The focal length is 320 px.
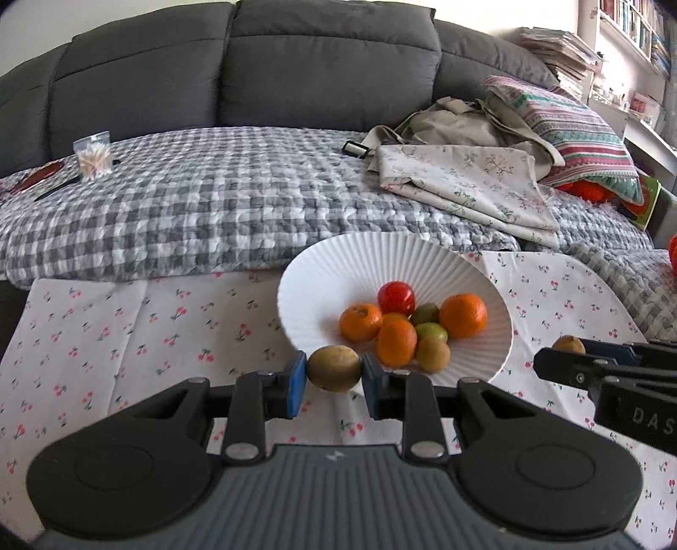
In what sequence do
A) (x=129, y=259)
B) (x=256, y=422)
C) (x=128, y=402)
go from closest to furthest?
(x=256, y=422), (x=128, y=402), (x=129, y=259)

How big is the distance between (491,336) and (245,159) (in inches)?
16.69

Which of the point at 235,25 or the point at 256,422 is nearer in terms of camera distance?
the point at 256,422

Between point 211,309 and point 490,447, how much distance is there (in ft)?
0.93

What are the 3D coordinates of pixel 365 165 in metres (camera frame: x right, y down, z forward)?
(0.051, -0.194, 0.490)

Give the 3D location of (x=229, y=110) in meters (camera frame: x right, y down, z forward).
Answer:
(-0.271, -0.447, 0.692)

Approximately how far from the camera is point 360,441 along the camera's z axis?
20.6cm

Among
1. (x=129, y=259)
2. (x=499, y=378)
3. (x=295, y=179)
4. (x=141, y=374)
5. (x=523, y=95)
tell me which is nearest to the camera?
(x=141, y=374)

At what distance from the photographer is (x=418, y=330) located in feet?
0.83

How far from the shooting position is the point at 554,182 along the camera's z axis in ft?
1.65

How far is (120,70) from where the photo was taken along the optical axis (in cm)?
56.2

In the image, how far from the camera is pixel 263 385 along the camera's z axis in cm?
9.8

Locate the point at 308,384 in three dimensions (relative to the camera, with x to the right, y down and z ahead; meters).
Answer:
(-0.020, 0.079, 0.238)

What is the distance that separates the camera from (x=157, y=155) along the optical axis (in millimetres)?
493

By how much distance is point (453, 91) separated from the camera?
73.0cm

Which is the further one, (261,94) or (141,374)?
(261,94)

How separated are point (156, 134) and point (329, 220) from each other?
588 mm

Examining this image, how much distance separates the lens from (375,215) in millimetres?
374

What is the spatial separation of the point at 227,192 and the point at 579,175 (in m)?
0.64

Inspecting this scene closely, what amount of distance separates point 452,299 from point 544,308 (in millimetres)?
172

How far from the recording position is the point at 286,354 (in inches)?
10.31

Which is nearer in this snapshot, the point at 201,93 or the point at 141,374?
the point at 141,374

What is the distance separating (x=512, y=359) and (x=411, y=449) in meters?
0.27
